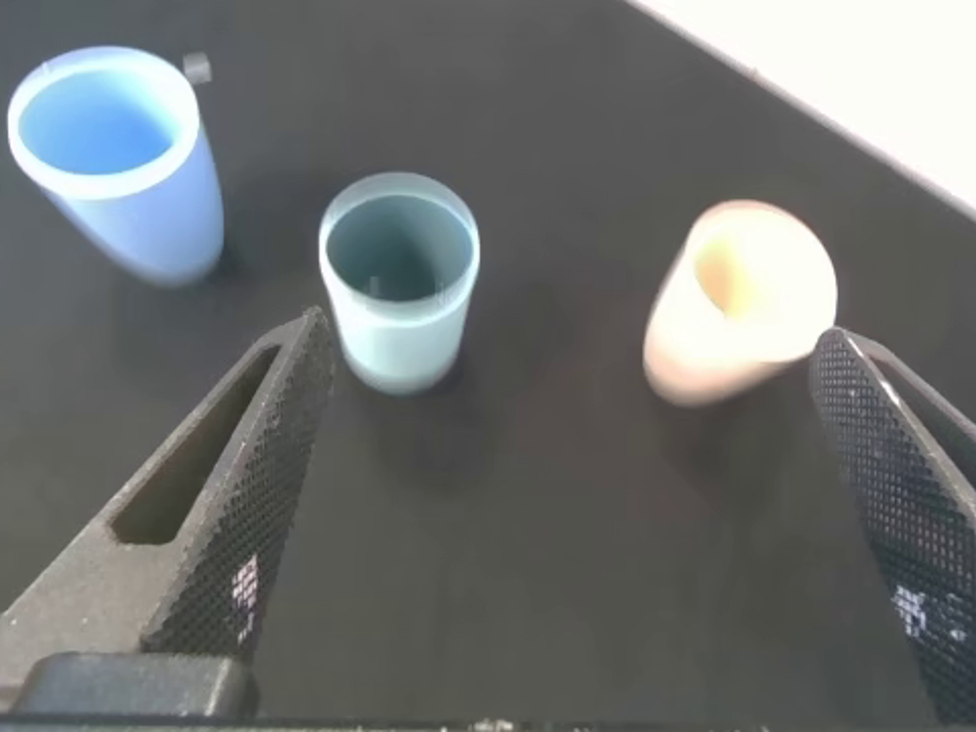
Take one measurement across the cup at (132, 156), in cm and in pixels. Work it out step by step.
Actual size ≈ 8.1 cm
Opposite edges: (71, 219), (194, 95)
Size in pixels = √((194 - 71)² + (219 - 95)²) = 175 px
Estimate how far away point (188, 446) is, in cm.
9.6
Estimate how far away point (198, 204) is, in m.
0.330
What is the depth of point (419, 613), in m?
0.334
